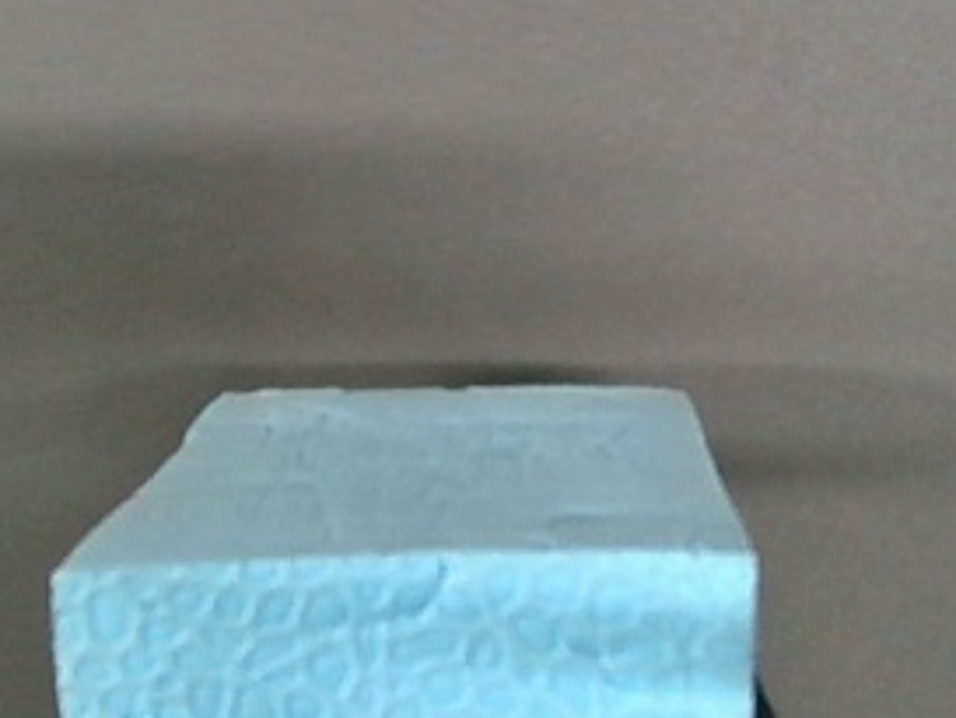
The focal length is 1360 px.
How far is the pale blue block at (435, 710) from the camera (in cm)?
11.4
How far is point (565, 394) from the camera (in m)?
0.181
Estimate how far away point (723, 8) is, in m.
0.198
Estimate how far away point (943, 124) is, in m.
0.201
